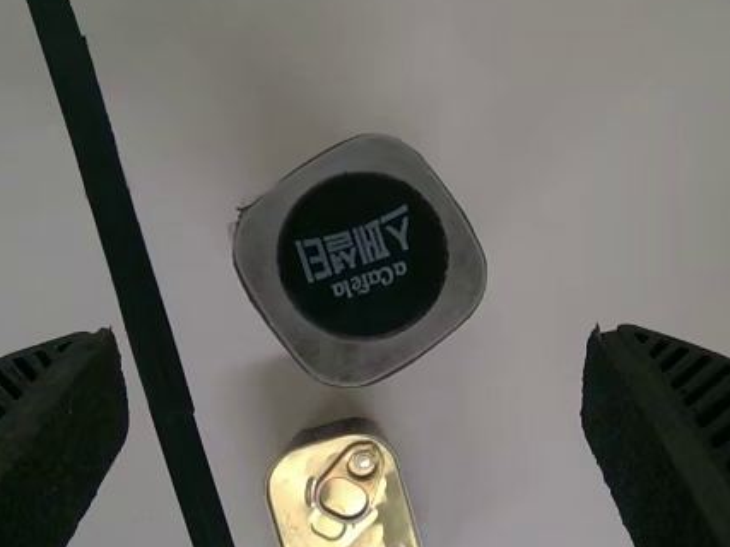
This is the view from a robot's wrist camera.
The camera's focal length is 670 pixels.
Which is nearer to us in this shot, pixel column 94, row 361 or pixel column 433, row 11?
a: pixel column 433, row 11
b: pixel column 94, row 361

b

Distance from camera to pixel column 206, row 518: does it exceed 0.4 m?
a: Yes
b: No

b

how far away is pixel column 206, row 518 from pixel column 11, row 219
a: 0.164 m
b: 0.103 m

a

